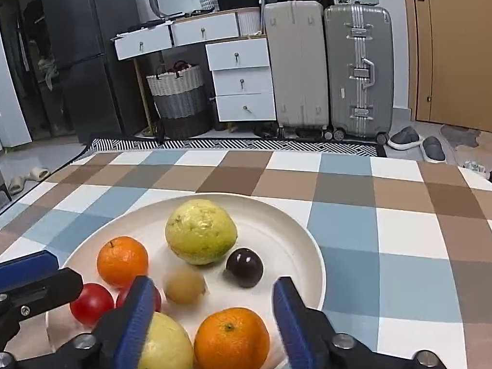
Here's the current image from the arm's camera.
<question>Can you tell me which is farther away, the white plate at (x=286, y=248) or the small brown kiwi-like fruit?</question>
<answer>The white plate.</answer>
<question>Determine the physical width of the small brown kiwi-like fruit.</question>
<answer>1.1 in.</answer>
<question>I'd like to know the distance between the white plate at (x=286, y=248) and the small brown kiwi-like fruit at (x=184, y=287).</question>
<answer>3.4 in.</answer>
